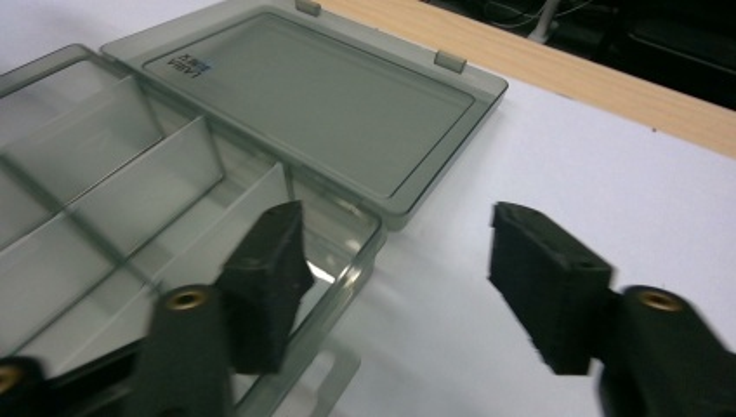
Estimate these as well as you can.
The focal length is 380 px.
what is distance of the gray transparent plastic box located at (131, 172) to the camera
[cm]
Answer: 15.1
